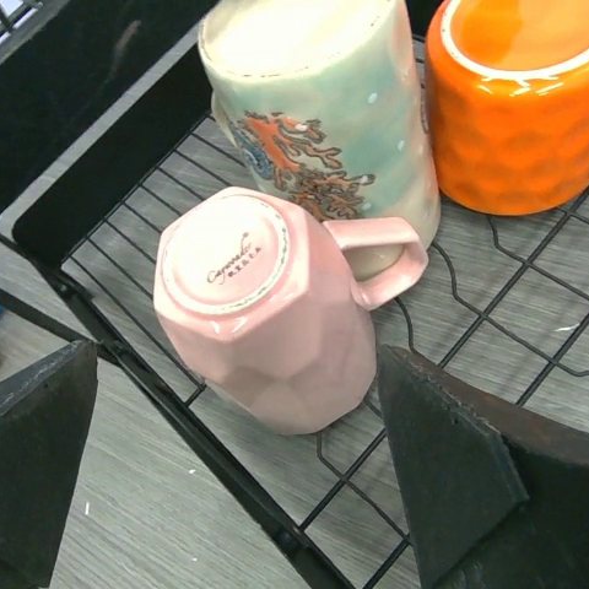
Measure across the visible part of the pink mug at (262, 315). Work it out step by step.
True span ≈ 7.9 cm
Edges: (225, 396), (310, 215)
Span in the image = √((310 - 225)² + (396 - 215)²) = 200 px
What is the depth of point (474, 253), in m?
0.30
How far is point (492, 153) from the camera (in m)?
0.24
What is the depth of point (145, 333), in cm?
32.7
